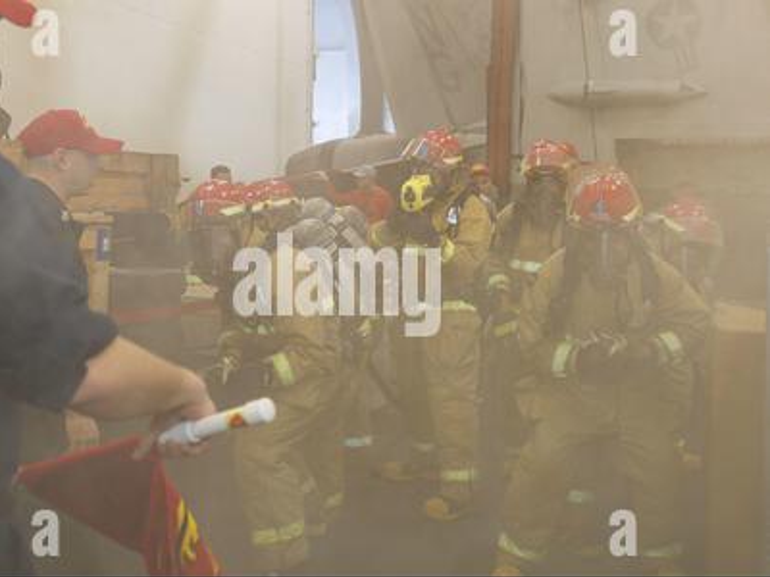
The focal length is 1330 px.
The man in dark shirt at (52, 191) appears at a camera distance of 4.08 meters.
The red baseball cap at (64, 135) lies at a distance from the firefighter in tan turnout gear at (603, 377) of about 1.97 meters.
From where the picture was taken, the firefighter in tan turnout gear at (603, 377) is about 4.57 meters away.
